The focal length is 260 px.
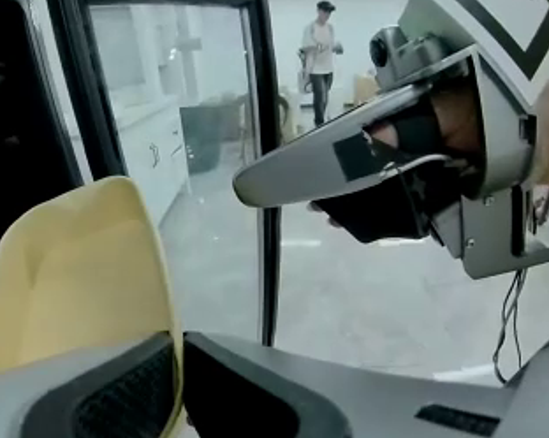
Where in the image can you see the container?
(74, 282)

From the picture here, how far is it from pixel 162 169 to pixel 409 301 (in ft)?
3.923

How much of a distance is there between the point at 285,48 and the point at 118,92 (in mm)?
4735

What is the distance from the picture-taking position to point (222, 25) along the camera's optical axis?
384mm

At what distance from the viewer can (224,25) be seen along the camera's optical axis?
387mm

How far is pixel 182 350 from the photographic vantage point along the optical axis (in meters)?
0.097

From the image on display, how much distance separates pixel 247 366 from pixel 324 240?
151.7cm

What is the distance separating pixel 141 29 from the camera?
26.8 cm

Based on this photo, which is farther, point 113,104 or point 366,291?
point 366,291

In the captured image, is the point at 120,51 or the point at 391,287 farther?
the point at 391,287

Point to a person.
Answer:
(321, 46)

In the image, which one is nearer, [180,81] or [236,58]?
[180,81]

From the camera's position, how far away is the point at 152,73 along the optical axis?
0.304m

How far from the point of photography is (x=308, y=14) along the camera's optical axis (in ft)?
13.066

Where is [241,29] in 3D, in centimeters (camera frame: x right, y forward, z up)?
(-3.6, 42.2, 34.2)

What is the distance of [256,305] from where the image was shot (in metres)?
0.757

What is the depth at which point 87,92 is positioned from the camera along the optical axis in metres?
0.213

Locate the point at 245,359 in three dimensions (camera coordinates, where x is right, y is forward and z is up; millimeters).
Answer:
(-8, 88, -49)

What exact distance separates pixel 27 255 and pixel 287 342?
973 mm
